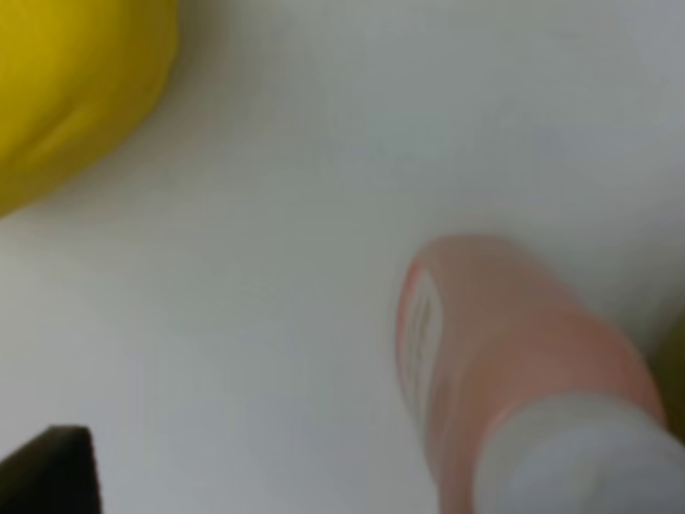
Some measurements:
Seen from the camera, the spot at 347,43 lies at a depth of 7 inches.
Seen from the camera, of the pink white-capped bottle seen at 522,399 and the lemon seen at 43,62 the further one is the lemon.
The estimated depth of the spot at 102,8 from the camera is 5 inches.
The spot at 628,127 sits 8 inches from the camera.
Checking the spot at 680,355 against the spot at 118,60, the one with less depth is the spot at 118,60.
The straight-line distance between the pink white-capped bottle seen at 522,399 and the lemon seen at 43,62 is 4 inches.
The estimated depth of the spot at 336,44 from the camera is 7 inches.
